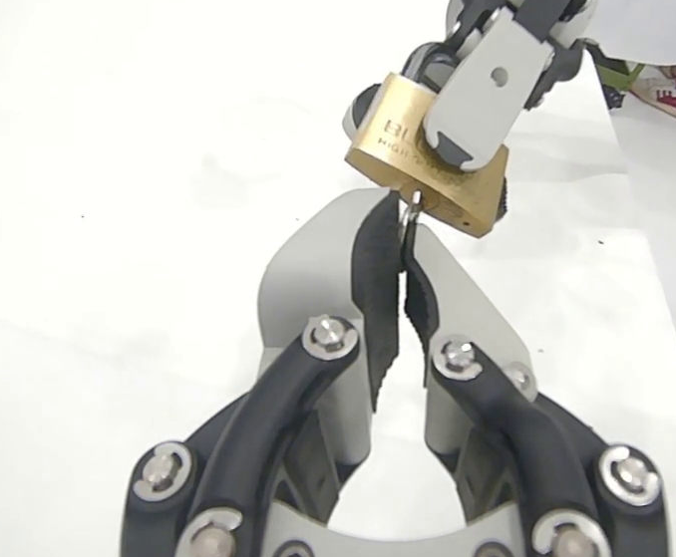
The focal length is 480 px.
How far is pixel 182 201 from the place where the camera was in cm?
30.9

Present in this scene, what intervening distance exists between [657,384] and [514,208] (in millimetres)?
162

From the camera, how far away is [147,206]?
0.302 m

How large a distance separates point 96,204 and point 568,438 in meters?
0.292

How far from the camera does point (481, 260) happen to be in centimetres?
32.8

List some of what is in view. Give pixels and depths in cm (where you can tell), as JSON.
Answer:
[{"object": "key", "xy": [412, 209]}, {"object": "brass lock", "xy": [384, 138], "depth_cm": 12.2}]

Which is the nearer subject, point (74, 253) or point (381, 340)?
point (381, 340)

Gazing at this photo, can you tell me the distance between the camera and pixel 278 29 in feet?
1.460

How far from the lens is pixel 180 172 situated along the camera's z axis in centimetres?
32.2

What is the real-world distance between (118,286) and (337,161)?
0.562 feet

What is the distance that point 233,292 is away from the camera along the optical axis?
0.279 m

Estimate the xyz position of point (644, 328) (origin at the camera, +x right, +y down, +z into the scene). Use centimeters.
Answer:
(22.1, 3.8, 32.0)

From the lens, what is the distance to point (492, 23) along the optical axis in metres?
0.129

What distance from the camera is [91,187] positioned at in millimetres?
302

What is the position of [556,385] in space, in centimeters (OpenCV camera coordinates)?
(13.3, 6.6, 28.1)

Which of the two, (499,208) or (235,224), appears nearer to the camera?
(499,208)

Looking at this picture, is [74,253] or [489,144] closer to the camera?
[489,144]

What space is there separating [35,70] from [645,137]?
2.099m
